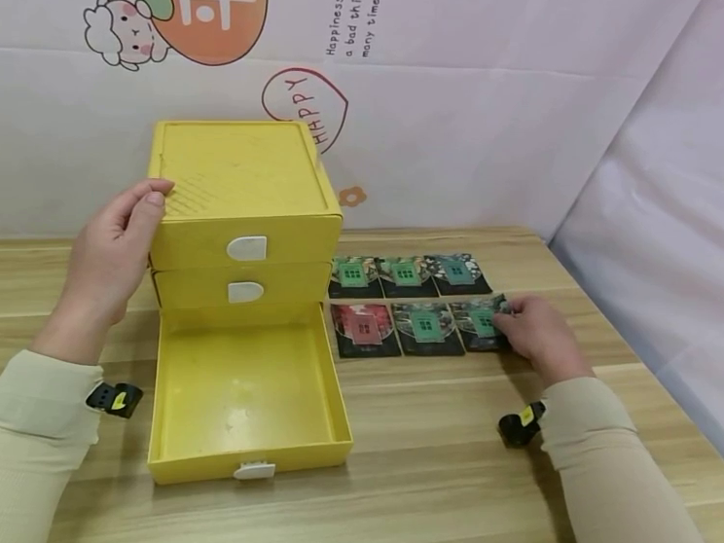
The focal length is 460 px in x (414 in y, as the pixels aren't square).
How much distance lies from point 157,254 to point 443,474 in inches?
14.73

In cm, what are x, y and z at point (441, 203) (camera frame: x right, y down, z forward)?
(12.6, -12.2, 76.2)

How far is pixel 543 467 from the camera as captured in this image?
1.731 ft

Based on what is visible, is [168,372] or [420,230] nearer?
[168,372]

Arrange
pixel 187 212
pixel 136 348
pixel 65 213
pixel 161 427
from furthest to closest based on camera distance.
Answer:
pixel 65 213 > pixel 136 348 > pixel 161 427 > pixel 187 212

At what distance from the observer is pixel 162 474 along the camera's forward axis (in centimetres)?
40.7

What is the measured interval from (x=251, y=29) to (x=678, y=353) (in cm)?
68.9

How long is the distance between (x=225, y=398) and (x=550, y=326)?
377mm

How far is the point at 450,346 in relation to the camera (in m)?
0.624

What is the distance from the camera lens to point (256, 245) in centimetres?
42.6

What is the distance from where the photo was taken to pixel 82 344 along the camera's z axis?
12.93 inches

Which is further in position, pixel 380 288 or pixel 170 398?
pixel 380 288

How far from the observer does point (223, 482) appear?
44.4cm

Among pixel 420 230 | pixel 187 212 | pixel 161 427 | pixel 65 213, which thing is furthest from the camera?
pixel 420 230

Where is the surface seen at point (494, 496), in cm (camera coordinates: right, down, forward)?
(12.6, 24.4, 49.3)

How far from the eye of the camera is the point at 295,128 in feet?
1.793

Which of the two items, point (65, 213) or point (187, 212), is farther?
point (65, 213)

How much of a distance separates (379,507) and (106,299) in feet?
1.076

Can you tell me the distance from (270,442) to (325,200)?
0.926 feet

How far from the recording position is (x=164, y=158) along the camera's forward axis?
0.461m

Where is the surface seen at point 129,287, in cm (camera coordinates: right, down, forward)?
(-18.9, 1.6, 35.6)

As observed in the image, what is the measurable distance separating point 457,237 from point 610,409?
0.381m

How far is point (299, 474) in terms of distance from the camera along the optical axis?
1.528 ft
